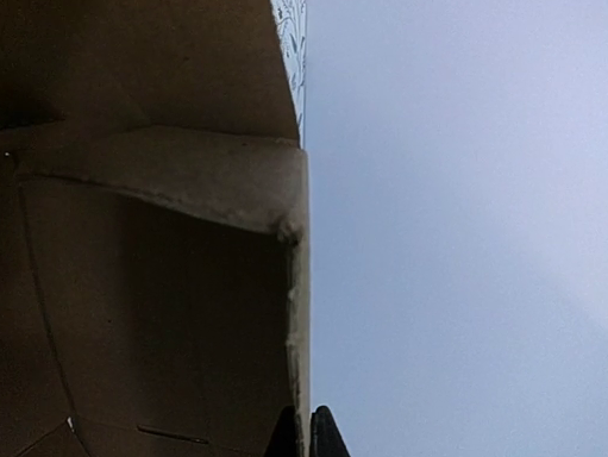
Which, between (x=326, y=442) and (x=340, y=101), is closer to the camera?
(x=326, y=442)

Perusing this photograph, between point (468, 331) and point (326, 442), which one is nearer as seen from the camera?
point (326, 442)

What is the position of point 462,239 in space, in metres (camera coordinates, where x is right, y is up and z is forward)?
(0.213, -0.016, 0.520)

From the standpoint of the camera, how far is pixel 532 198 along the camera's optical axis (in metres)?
0.487

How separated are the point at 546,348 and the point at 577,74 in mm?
396

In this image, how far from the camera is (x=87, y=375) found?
134 mm

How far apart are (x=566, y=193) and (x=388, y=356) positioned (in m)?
0.347

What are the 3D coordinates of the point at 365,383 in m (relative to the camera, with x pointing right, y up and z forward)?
(0.095, -0.240, 0.592)

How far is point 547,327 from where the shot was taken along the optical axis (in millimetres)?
513

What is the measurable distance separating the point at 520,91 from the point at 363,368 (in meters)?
0.455

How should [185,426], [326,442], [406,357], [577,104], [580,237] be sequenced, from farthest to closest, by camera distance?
[406,357] → [580,237] → [577,104] → [185,426] → [326,442]

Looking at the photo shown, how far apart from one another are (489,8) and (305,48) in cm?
26.1

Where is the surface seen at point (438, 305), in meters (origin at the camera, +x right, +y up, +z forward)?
(0.189, -0.109, 0.544)

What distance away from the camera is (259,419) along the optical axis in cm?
12.9

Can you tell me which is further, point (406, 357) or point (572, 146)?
point (406, 357)

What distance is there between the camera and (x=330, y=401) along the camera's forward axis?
2.004 ft

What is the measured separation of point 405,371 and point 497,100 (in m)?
0.408

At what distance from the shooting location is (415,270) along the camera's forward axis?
1.780 ft

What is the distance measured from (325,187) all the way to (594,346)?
0.485 m

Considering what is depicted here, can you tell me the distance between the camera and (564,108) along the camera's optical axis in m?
0.453

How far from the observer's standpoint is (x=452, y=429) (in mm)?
575

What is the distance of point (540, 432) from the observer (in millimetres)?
542

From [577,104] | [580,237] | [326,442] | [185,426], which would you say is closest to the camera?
[326,442]
